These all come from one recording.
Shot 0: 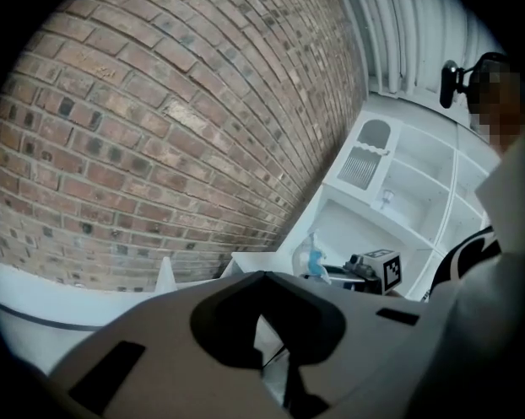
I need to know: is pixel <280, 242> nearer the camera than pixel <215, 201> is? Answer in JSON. {"result": false}
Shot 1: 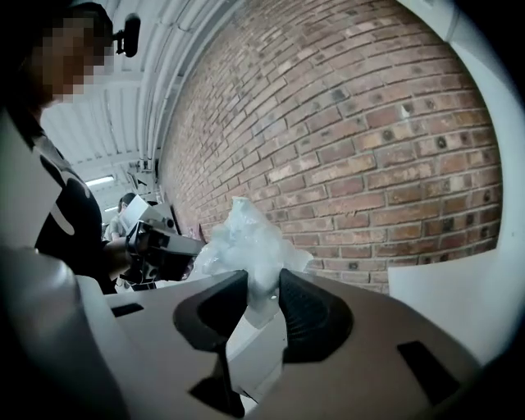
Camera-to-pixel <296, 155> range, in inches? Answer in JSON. {"result_in": 17.3}
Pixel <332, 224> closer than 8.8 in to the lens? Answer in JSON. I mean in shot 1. {"result": false}
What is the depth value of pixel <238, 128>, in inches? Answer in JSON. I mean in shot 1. {"result_in": 22.9}
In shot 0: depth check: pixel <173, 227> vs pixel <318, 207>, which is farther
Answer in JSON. {"result": "pixel <318, 207>"}
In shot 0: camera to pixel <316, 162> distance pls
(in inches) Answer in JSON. {"result_in": 32.3}
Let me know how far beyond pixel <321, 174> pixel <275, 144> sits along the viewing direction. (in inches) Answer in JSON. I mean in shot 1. {"result_in": 3.1}
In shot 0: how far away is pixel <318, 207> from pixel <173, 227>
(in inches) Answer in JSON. {"result_in": 33.2}
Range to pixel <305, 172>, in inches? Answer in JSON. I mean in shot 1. {"result_in": 17.2}
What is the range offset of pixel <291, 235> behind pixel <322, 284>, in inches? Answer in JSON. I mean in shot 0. {"result_in": 27.2}
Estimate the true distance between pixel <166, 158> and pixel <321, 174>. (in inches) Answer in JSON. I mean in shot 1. {"result_in": 94.6}
